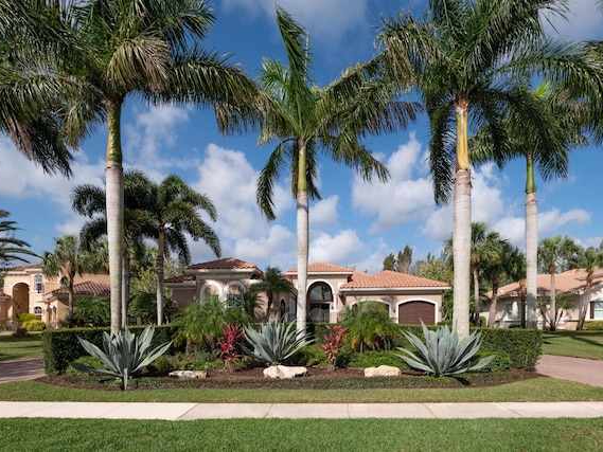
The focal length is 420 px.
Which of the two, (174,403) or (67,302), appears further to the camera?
(67,302)

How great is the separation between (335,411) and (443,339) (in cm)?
375

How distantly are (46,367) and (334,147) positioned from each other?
36.6 feet

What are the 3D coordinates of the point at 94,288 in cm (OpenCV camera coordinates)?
(-1955, 591, 3958)

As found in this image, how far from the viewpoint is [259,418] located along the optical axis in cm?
671

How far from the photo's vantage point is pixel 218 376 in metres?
10.6

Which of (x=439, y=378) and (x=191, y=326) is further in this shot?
(x=191, y=326)

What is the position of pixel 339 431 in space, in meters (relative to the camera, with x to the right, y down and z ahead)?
(0.55, 2.93, 5.93)

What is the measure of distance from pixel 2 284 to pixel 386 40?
1256 inches

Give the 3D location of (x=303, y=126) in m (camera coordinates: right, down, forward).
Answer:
(0.07, -3.37, 14.04)

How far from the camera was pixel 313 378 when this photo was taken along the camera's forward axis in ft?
32.7

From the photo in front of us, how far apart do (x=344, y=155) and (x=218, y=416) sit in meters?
10.2

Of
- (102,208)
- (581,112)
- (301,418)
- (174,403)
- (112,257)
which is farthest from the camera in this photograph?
(102,208)

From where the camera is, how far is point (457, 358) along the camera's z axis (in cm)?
973

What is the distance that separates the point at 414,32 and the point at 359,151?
191 inches

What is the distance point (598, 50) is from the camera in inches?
574

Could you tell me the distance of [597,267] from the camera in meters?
33.0

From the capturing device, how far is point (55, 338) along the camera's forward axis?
10747 mm

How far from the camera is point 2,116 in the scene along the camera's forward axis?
40.4 feet

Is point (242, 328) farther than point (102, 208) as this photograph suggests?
No

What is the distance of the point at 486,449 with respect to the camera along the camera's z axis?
526 cm

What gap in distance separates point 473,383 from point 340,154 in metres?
8.22

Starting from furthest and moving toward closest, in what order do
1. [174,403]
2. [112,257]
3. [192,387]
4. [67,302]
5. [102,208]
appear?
[67,302] → [102,208] → [112,257] → [192,387] → [174,403]
